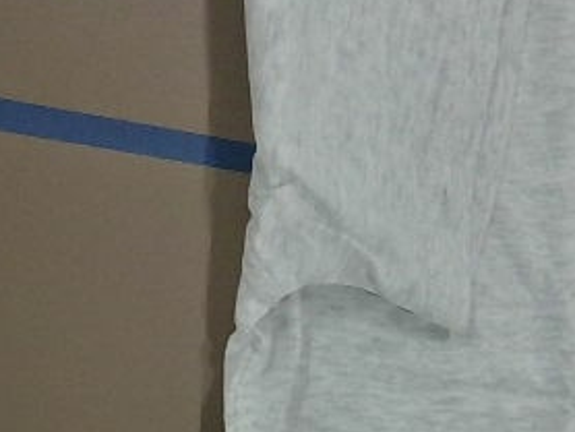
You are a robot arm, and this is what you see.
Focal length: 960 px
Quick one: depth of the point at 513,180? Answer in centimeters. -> I'd say 34.7cm.
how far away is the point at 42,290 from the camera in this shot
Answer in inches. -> About 10.8in from the camera.
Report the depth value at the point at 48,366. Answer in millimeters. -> It's roughly 270mm from the lens.
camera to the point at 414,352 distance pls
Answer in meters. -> 0.316m, roughly.
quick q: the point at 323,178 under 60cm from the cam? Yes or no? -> yes
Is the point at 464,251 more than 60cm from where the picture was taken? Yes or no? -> no
